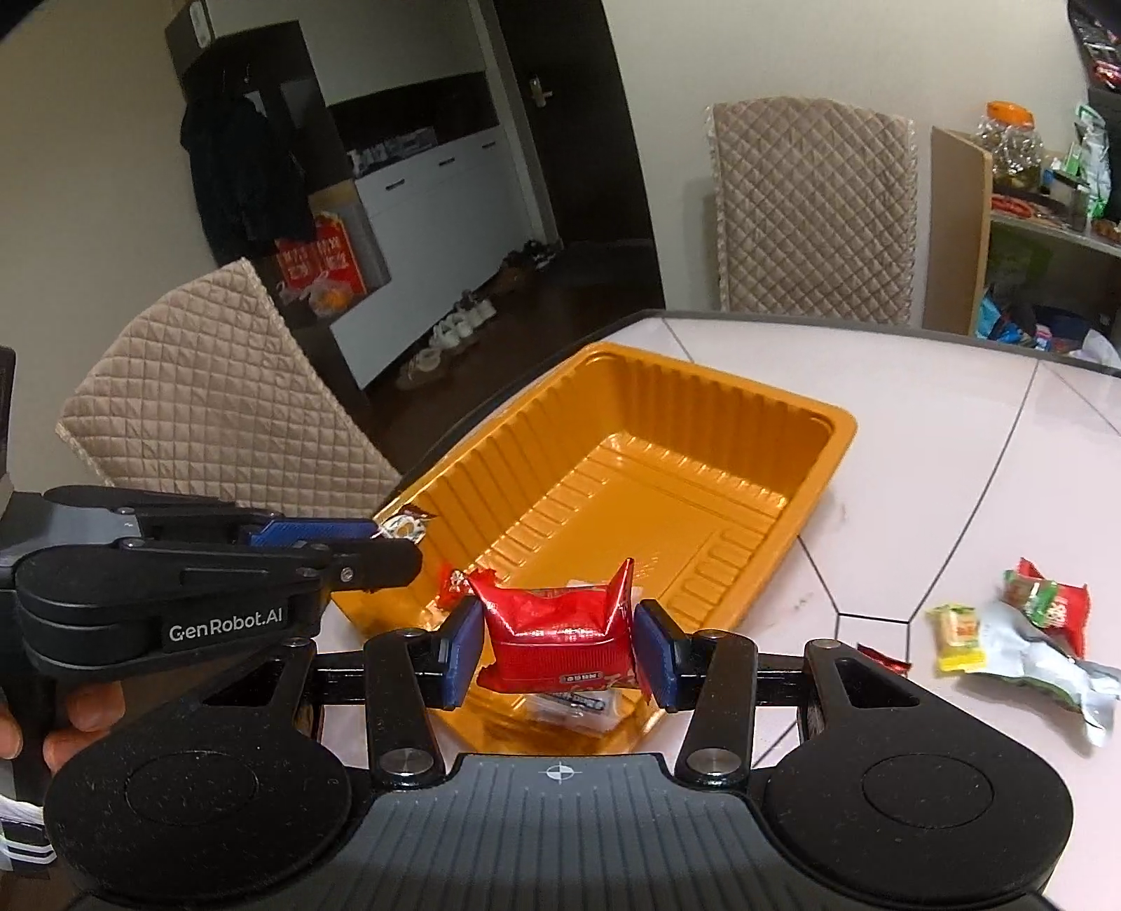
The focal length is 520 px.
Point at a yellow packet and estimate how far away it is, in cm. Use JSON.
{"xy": [955, 621], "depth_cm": 22.4}
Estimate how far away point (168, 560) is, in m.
0.10
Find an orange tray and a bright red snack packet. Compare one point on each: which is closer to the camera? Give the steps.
Orange tray: at (686, 469), depth ≈ 37.5 cm
Bright red snack packet: at (554, 640), depth ≈ 13.5 cm
Depths: 13.5 < 37.5
Closer: bright red snack packet
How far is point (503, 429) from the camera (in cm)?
35.9
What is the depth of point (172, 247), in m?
1.42
